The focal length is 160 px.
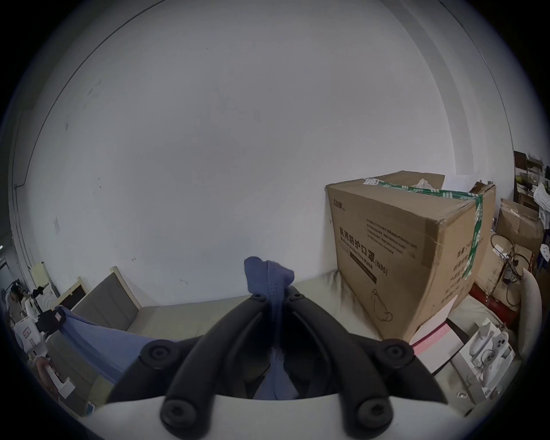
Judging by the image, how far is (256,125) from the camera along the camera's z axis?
0.665 meters

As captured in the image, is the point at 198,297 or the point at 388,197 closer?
the point at 388,197

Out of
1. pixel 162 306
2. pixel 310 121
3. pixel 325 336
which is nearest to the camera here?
pixel 325 336

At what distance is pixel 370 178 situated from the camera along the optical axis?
74.1 cm

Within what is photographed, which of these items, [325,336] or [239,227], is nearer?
[325,336]

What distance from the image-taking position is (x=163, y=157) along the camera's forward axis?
0.661 metres

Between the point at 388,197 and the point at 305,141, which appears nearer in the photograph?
the point at 388,197

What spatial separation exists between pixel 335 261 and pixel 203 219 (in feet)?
2.498

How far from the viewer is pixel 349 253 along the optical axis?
68.5 cm

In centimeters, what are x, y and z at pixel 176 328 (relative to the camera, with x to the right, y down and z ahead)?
(-55.3, 61.3, 67.1)

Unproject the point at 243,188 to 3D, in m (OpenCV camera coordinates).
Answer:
(-0.147, -0.151, 0.742)

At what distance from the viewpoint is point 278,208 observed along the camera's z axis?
78.2 centimetres

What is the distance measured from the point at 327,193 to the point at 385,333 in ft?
2.221

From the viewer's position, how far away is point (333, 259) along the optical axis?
88.4 centimetres

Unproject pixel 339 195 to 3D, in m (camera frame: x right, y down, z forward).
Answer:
(0.275, -0.107, 0.656)

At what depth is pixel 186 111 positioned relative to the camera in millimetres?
608

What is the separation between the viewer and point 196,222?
767 millimetres

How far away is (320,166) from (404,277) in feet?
1.971

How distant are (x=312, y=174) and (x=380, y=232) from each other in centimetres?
44.5

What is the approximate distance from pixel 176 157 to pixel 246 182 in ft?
1.263

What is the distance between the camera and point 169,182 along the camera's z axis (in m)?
0.698

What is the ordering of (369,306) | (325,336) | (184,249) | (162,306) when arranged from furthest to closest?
(162,306) → (184,249) → (369,306) → (325,336)

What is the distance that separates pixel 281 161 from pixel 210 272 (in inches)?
27.68
